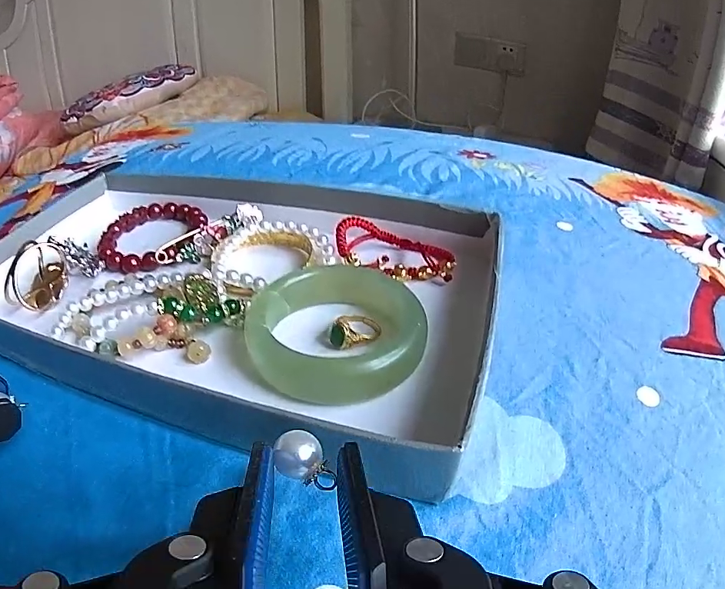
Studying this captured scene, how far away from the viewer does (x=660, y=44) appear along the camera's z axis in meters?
0.653

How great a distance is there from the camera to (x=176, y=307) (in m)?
0.203

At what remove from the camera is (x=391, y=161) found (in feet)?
1.404

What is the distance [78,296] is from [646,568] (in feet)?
1.000

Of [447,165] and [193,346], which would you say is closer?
[193,346]

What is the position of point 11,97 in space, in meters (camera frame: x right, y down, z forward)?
(-0.971, -0.606, 1.000)

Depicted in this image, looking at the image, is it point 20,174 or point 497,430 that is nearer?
point 497,430

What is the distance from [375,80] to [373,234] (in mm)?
1027

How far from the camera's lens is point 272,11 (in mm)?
1085

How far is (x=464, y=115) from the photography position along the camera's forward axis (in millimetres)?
1148

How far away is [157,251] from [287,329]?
10.5 centimetres

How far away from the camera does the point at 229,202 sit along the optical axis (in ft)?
1.016

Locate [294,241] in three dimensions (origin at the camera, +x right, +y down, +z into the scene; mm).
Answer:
(-40, -32, 280)

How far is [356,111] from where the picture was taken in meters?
1.210

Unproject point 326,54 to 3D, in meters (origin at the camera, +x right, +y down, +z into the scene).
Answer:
(-0.076, -0.620, 1.114)

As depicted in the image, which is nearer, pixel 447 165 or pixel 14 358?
pixel 14 358

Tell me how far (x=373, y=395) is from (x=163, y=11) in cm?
142.1

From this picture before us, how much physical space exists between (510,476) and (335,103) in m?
1.178

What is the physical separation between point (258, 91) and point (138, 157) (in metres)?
0.834

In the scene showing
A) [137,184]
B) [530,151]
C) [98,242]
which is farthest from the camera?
[530,151]

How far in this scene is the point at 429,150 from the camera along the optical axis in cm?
46.7

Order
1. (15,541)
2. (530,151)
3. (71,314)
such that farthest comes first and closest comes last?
(530,151) → (71,314) → (15,541)

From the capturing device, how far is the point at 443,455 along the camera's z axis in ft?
0.430
